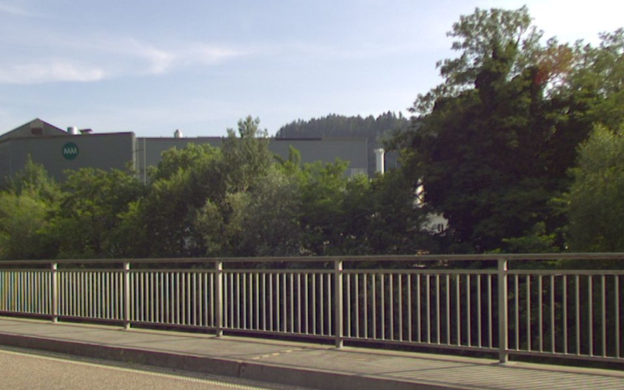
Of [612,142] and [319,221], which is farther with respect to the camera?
[319,221]

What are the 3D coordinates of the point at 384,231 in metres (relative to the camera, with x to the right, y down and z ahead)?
(3.68, 1.85, 35.75)

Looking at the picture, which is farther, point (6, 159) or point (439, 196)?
point (6, 159)

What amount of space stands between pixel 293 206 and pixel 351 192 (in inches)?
176

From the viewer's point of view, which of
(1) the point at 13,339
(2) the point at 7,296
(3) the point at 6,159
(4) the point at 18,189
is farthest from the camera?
(3) the point at 6,159

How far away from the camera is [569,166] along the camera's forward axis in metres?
36.3

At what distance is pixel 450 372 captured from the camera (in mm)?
35088

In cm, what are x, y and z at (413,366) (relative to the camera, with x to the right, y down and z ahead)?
(505, 835, 3433)

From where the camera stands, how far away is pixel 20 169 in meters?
77.5

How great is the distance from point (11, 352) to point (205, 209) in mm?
28825

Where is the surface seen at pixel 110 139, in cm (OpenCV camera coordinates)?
(-2268, -606, 7657)

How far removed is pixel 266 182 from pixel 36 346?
3499 cm

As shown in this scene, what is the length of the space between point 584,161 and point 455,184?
6.46m

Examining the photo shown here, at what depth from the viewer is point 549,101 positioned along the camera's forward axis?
37.1 metres

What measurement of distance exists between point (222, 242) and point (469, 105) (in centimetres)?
1553

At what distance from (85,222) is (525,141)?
104ft

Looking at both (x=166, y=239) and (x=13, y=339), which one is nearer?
(x=13, y=339)

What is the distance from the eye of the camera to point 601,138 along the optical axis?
3079cm

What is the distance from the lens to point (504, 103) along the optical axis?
36228 millimetres

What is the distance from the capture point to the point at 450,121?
37.8 meters

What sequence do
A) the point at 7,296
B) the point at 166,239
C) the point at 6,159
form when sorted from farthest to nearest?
the point at 6,159, the point at 166,239, the point at 7,296

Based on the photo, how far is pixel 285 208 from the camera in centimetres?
3762

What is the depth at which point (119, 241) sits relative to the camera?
49290mm
